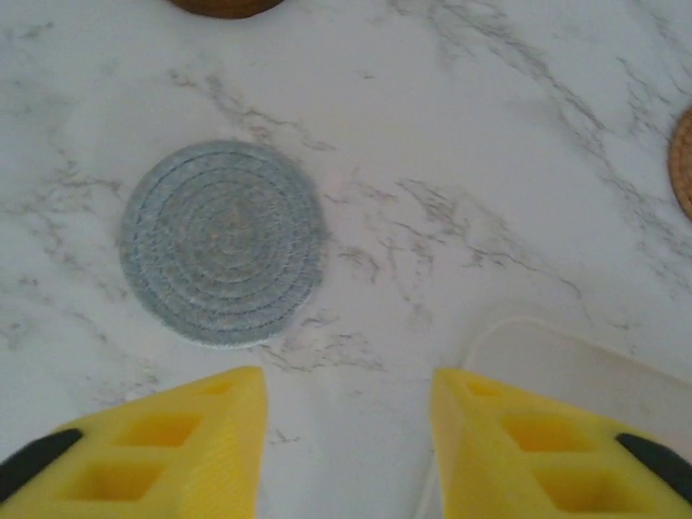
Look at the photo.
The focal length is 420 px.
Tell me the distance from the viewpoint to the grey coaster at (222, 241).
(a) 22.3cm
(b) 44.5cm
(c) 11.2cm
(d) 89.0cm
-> a
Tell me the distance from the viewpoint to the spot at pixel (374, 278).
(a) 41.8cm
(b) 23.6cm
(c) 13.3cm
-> b
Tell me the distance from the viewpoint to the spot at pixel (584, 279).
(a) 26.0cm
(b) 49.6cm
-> a
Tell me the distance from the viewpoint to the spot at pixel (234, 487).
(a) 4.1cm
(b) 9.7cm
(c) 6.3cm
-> c
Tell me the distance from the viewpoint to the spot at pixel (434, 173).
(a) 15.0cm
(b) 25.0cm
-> b
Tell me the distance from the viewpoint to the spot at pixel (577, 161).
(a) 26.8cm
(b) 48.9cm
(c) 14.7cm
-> a
